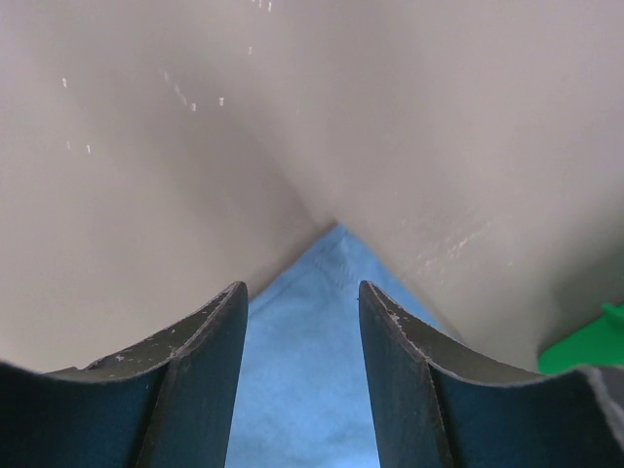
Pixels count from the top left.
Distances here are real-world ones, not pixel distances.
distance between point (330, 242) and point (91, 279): 111 mm.
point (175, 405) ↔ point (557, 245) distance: 172 mm.
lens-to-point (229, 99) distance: 160 mm.
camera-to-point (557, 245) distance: 171 mm.
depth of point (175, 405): 68 mm.
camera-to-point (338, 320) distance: 177 mm.
